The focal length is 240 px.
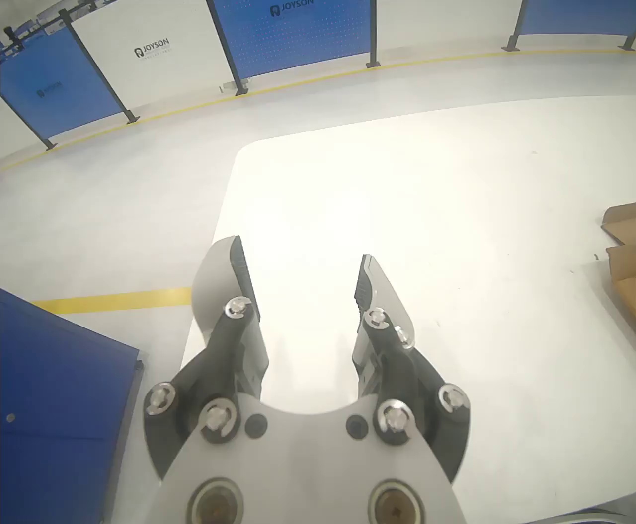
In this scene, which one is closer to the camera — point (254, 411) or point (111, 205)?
point (254, 411)

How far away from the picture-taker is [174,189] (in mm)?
2007

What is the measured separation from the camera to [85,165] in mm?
2936

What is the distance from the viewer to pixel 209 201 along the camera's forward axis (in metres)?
1.78

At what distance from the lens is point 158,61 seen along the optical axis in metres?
2.67

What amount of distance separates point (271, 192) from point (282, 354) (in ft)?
0.90

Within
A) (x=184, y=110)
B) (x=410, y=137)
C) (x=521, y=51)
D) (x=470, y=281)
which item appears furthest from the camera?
(x=184, y=110)

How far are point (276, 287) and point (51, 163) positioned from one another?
16.706ft

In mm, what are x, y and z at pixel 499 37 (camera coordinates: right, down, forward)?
(2001, -2360, 2207)

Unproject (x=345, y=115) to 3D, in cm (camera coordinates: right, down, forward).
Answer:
(32.0, -128.5, 204.5)

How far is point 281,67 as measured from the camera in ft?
9.22

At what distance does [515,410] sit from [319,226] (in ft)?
0.92

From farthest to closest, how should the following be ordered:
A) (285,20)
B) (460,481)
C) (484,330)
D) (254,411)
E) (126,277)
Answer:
(285,20), (126,277), (484,330), (460,481), (254,411)

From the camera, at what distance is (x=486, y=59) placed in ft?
6.75

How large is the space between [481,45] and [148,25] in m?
3.58

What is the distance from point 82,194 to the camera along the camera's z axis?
247.4 centimetres

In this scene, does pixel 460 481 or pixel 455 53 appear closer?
pixel 460 481

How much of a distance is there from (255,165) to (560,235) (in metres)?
0.48

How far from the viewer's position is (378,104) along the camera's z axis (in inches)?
79.35

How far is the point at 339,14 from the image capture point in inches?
91.92

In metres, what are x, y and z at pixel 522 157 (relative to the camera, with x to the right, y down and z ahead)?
(0.316, -0.155, 0.330)

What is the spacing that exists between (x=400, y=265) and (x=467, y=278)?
6.9cm

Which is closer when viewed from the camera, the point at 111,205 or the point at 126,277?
the point at 126,277
